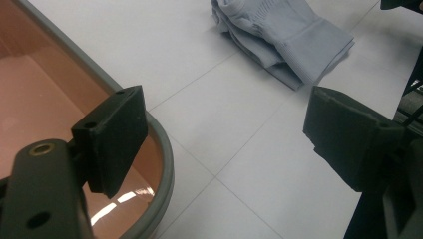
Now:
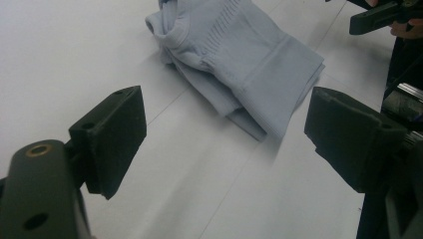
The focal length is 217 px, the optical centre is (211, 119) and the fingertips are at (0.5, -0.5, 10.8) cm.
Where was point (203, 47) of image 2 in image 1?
[254, 16]
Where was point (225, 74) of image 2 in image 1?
[271, 33]
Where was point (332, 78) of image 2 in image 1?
[361, 55]
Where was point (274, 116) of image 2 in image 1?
[309, 67]
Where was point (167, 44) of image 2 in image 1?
[227, 12]
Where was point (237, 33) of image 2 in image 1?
[280, 11]
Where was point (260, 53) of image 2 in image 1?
[298, 26]
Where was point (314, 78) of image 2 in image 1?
[344, 51]
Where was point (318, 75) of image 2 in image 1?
[348, 50]
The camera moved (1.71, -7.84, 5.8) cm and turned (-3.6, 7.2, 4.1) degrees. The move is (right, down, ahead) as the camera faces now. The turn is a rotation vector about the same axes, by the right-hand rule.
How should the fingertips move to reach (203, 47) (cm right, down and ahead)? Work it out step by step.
In image 1: (254, 16)
Lens distortion: small
Without the rotation = (254, 16) rotated by (3.6, -7.2, -4.1) degrees = (219, -1)
Disparity in y = -1 − 47 = -48 px
Pixels from centre = -1 − 119 = -120 px
Depth = (focal length × move down − pixels from centre × move ahead) ÷ disparity = (217 × (-7.84) − (-120) × 5.8) ÷ (-48) = (-1701.28 − (-696)) ÷ (-48) = -1005.28 ÷ (-48) = 20.9 cm
Right of the camera = (x − centre x) × depth ÷ focal length = (203 − 211) × 20.9 ÷ 217 = -0.8 cm
Down from the camera = (y − centre y) × depth ÷ focal length = (47 − 119) × 20.9 ÷ 217 = -6.9 cm
Offset = (right, down, depth) − fingertips = (-0.8, -6.9, 20.9) − (0.5, -0.5, 10.8) = (-1.3, -6.4, 10.1) cm
Would the fingertips close on that exact spot? no
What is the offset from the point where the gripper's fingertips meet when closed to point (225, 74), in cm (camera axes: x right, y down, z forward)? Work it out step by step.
In image 1: (271, 33)
Lens distortion: small
Without the rotation = (271, 33) rotated by (3.6, -7.2, -4.1) degrees = (237, 16)
Disparity in y = 16 − 74 = -58 px
Pixels from centre = 16 − 119 = -103 px
Depth = (focal length × move down − pixels from centre × move ahead) ÷ disparity = (217 × (-7.84) − (-103) × 5.8) ÷ (-58) = (-1701.28 − (-597.4)) ÷ (-58) = -1103.88 ÷ (-58) = 19.0 cm
Right of the camera = (x − centre x) × depth ÷ focal length = (225 − 211) × 19.0 ÷ 217 = 1.2 cm
Down from the camera = (y − centre y) × depth ÷ focal length = (74 − 119) × 19.0 ÷ 217 = -3.9 cm
Offset = (right, down, depth) − fingertips = (1.2, -3.9, 19.0) − (0.5, -0.5, 10.8) = (0.7, -3.4, 8.2) cm
Would the fingertips close on that exact spot? no
